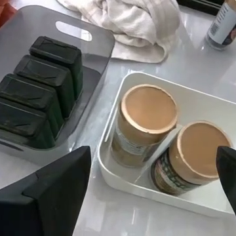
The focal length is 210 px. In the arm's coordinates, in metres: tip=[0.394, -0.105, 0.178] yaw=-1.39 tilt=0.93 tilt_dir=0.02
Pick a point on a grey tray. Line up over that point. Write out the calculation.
Grey tray: pixel (86, 39)
Spot straight below the gripper: (115, 213)
Offset right in the image ~ -0.064 m
Offset up in the image ~ 0.234 m
Image right, in the arm's axes = (cos(yaw), sin(yaw)) = (cos(-1.39), sin(-1.39)) = (0.180, -0.984)
Image up, in the arm's axes = (-sin(yaw), cos(yaw)) = (0.984, 0.180)
Move = offset right * image right + offset up * image up = -0.064 * (0.180, -0.984) + 0.234 * (0.984, 0.180) = (0.219, 0.105) m
Goal = tip + move = (0.394, -0.105) + (0.219, 0.105) = (0.613, 0.000) m
Length of the move = sqrt(0.219**2 + 0.105**2) = 0.243 m
Lined up to begin with (within 0.02 m)? 0.243 >= 0.02, so no
